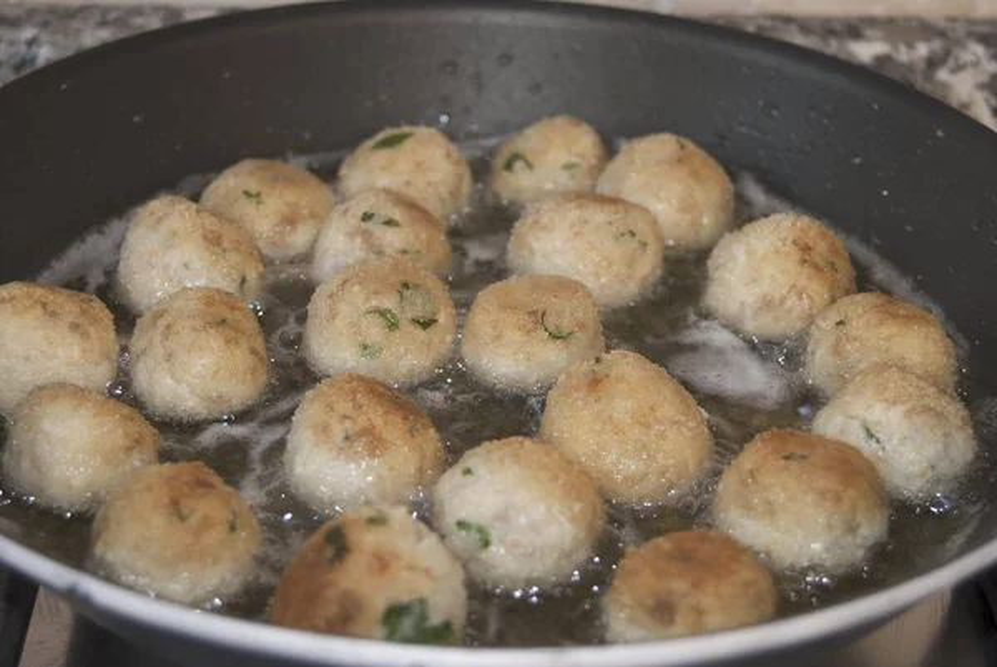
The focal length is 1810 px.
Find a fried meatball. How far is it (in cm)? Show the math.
Position in the image: (374, 581)
Endpoints: (283, 576), (462, 586)
Size in the image = sqrt((462 - 283)**2 + (586 - 576)**2) = 179 px
Physical size ~ 3.9 cm
Distance from the camera = focal length * physical size / size in the image = 1810 * 3.9 / 179 = 39.4 cm
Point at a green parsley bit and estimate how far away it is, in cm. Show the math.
Position in the image: (414, 624)
Endpoints: (383, 616), (452, 634)
Size in the image = sqrt((452 - 383)**2 + (634 - 616)**2) = 71 px
Physical size ~ 1.5 cm
Distance from the camera = focal length * physical size / size in the image = 1810 * 1.5 / 71 = 38.2 cm
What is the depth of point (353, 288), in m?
0.486
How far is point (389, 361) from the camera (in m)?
0.479
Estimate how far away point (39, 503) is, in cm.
43.6
